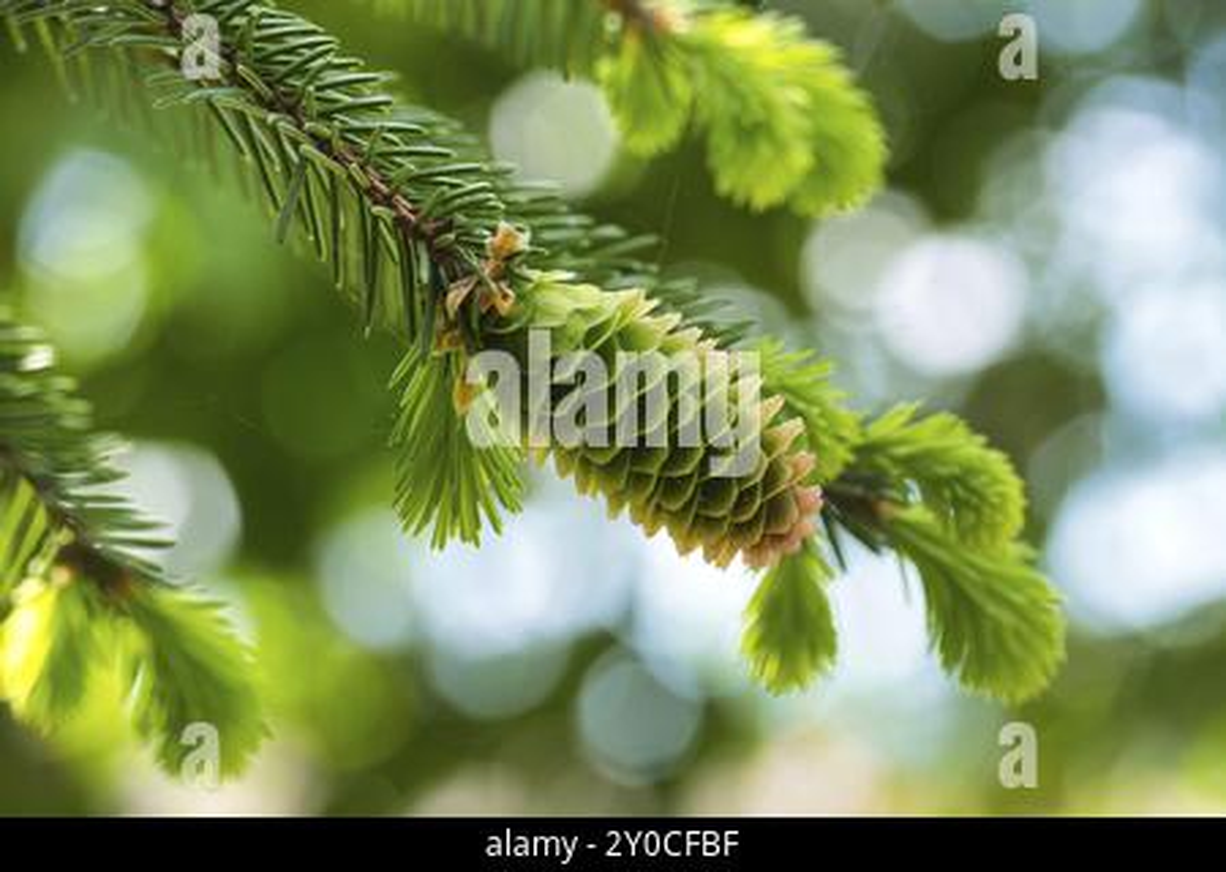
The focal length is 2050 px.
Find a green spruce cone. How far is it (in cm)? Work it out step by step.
Pixel: (660, 426)
Edges: (516, 301), (805, 540)
Size in pixels = √((805 − 516)² + (540 − 301)²) = 375 px
Actual size ≈ 5.2 cm
Depth = focal length × actual size / size in pixels = 2050 × 5.2 / 375 = 28.4 cm
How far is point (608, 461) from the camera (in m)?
0.283
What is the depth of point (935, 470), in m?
0.341
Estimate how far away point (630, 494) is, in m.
0.284
